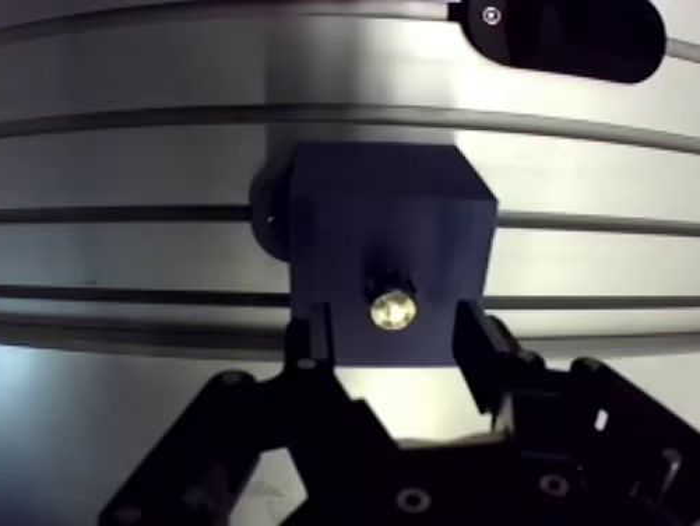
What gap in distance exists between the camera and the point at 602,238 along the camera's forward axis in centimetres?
27.2

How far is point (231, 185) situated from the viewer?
25.2cm

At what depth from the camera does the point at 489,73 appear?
0.230 metres

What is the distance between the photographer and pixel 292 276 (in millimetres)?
195

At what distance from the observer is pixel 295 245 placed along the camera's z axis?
0.621ft

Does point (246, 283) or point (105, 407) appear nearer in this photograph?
point (246, 283)

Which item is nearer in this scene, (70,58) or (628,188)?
(70,58)

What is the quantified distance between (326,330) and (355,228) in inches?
1.86

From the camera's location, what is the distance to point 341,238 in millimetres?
189

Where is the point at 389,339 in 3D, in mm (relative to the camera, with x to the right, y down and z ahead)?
(15, 30, 209)

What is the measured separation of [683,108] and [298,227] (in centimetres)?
21.4

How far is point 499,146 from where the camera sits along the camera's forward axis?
24.6 centimetres

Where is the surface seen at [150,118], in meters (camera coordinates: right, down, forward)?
(-0.095, -0.070, 0.239)

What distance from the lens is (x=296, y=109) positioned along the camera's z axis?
241mm

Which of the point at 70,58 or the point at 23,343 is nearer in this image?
the point at 70,58

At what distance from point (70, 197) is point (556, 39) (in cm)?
24.1

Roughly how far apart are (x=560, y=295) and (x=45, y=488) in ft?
1.318

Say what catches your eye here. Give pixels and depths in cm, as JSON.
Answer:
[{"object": "dark blue block", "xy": [389, 238], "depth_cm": 19.0}, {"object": "slotted table", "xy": [60, 168], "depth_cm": 24.2}, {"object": "bolt", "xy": [393, 308], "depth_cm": 19.0}]
